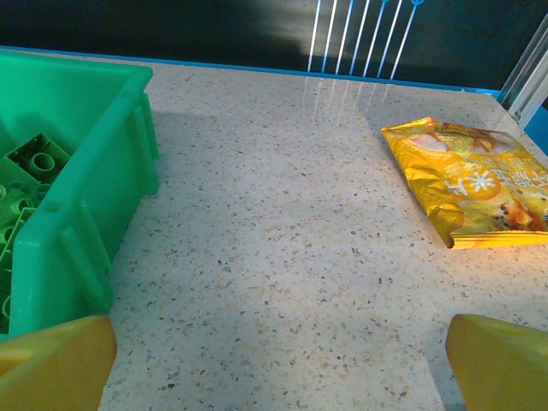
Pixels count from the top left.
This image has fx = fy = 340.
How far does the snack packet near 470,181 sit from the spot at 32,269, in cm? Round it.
27
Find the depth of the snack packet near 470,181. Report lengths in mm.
249
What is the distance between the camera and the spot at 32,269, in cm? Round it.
11
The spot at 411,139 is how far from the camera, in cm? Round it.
28
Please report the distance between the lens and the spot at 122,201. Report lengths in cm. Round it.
20
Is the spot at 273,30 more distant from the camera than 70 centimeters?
no
